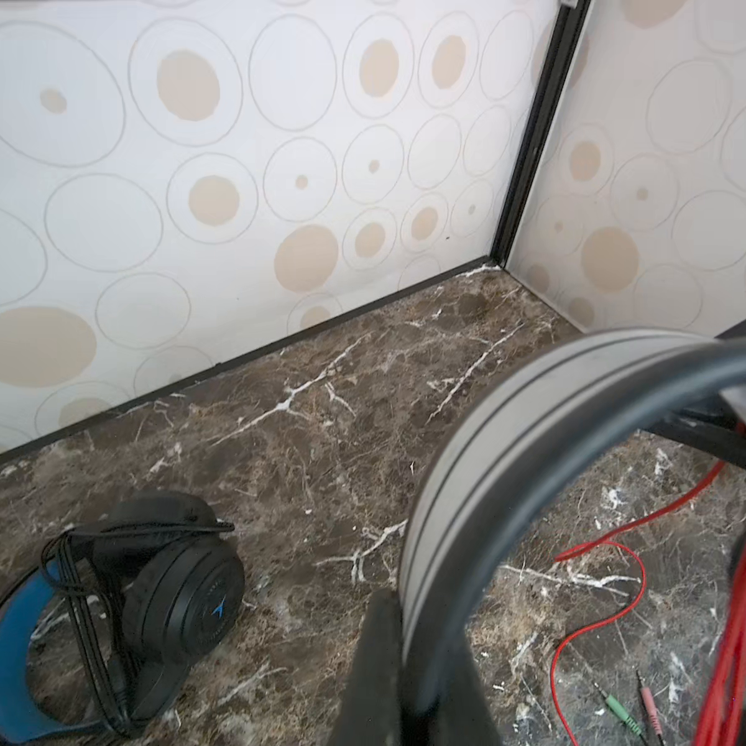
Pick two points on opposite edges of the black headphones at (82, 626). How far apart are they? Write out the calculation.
Actual span ~ 17.6 cm
Edges: (23, 575), (170, 703)
Apparent span = sqrt((170 - 23)**2 + (703 - 575)**2) = 195 px
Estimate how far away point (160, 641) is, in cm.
32.4
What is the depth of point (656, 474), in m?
0.570
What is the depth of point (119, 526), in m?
0.364
